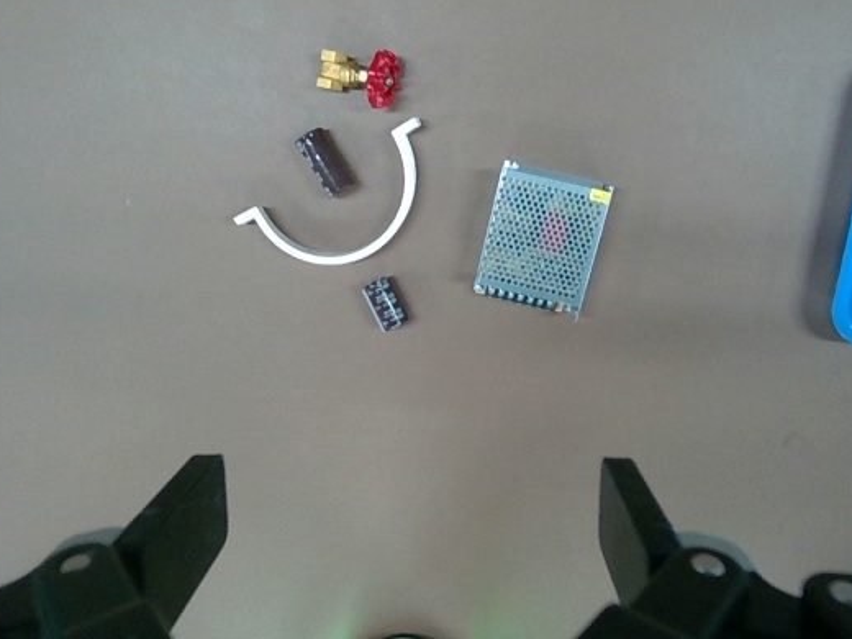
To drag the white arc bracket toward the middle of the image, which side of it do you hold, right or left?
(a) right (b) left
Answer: (a)
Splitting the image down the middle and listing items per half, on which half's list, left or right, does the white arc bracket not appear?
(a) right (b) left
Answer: (a)
